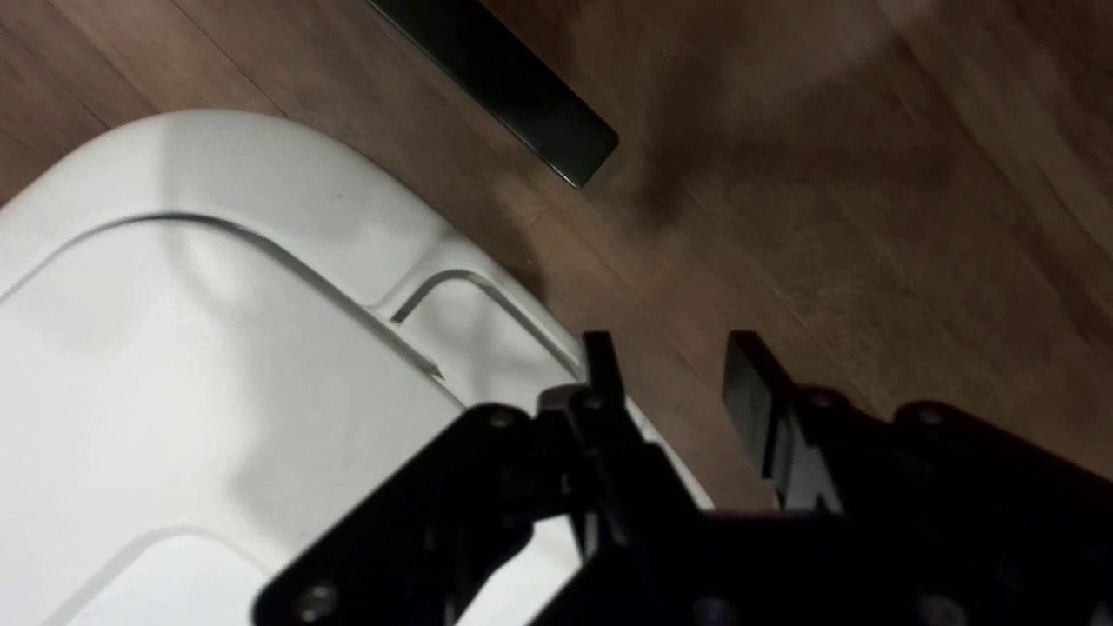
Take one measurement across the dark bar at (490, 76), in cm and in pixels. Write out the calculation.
Real span ≈ 8.5 cm
Edge pixels: (472, 97), (521, 42)
Apparent span = √((521 - 472)² + (97 - 42)²) = 74 px
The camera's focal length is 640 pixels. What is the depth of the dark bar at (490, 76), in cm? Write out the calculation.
Distance = focal length × real span / apparent span = 640 × 8.5 / 74 = 73.5 cm
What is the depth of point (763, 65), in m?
0.85
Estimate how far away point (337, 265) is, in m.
0.22
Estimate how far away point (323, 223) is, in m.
0.22
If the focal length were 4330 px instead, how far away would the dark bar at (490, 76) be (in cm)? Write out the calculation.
Distance = focal length × real span / apparent span = 4330 × 8.5 / 74 = 497.4 cm
